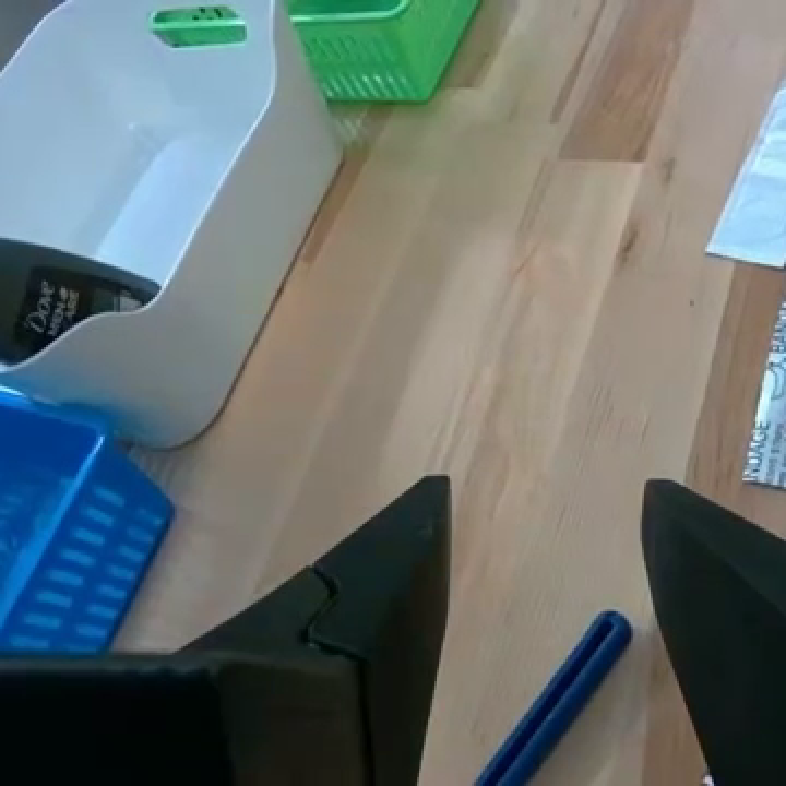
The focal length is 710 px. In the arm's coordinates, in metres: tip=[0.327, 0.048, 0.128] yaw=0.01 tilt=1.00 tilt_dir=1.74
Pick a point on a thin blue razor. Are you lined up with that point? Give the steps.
Thin blue razor: pixel (557, 697)
Going straight down, the gripper lands at: (623, 703)
Gap right in the picture ≈ -0.018 m
Gap up in the picture ≈ 0.001 m
Picture right, in the arm's axes = (cos(yaw), sin(yaw)) = (cos(0.01), sin(0.01)) = (1.000, 0.010)
Picture up, in the arm's axes = (-sin(yaw), cos(yaw)) = (-0.010, 1.000)
Move = gap right · picture right + gap up · picture up = -0.018 · (1.000, 0.010) + 0.001 · (-0.010, 1.000) = (-0.018, 0.001) m
Target = tip + move = (0.327, 0.048) + (-0.018, 0.001) = (0.309, 0.049) m
Distance to move = √((-0.018)² + 0.001²) = 0.018 m
Lined up (within 0.02 m)? 0.018 < 0.02, so yes
